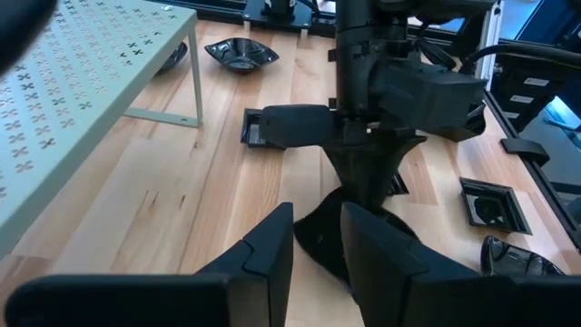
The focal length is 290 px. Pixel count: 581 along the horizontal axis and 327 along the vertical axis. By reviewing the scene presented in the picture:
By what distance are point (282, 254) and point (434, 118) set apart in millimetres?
151

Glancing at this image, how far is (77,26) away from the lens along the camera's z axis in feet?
0.731

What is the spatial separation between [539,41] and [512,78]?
247.9cm

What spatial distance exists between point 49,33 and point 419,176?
1.226 ft

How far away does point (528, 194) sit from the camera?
0.351m

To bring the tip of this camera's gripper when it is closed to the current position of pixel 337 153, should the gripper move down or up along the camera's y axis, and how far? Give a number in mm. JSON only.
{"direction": "up", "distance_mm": 30}

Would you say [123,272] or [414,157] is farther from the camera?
[414,157]

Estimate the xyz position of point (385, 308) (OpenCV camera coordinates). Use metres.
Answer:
(0.022, 0.034, 0.069)

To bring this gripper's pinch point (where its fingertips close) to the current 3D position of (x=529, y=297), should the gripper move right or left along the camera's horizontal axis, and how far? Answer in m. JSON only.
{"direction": "right", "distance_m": 0.019}

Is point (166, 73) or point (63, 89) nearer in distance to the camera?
point (63, 89)

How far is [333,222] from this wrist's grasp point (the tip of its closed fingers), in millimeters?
161

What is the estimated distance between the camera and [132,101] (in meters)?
0.191

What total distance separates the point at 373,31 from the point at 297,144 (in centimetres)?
9.7

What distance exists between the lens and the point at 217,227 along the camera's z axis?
276mm

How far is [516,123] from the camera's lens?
2.193ft

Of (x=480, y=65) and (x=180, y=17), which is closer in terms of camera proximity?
(x=180, y=17)

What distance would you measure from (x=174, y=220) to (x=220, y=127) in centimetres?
13.5

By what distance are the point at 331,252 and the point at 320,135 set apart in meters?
0.104

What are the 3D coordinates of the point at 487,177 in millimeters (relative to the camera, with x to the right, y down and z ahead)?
(242, 14, 362)

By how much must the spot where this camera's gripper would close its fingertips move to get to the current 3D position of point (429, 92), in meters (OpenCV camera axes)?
(0.073, -0.064, 0.068)

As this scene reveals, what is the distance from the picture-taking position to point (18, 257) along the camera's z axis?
236 mm

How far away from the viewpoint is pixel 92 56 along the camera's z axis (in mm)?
201

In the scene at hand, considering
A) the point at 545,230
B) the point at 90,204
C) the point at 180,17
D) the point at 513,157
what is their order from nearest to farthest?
the point at 180,17 < the point at 90,204 < the point at 545,230 < the point at 513,157

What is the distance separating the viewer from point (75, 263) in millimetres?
239

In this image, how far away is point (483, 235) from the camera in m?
0.305

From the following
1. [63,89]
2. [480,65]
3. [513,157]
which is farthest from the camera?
[480,65]

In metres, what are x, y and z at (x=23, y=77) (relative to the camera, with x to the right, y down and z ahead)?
(-0.165, -0.054, 0.178)
